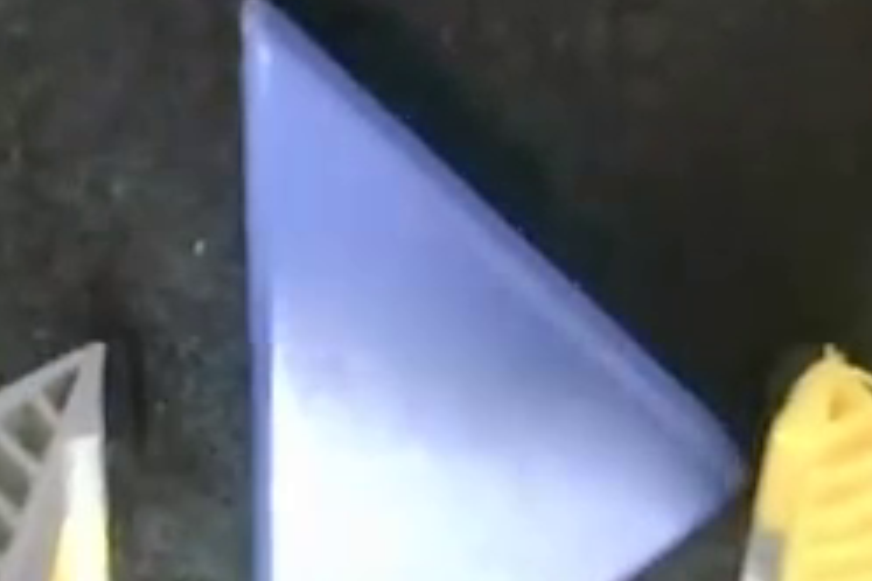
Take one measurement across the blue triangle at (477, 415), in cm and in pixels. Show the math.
Actual size ≈ 3.1 cm
Opposite edges: (255, 420), (710, 410)
Size in pixels = sqrt((710 - 255)^2 + (420 - 410)^2) = 455 px
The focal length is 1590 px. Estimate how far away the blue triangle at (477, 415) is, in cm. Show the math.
Depth = focal length * actual size / size in pixels = 1590 * 3.1 / 455 = 10.8 cm
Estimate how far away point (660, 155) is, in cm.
10.1
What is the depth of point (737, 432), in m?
0.112
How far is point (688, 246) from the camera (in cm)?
10.4
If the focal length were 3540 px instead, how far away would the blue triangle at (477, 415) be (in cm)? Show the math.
Depth = focal length * actual size / size in pixels = 3540 * 3.1 / 455 = 24.1 cm
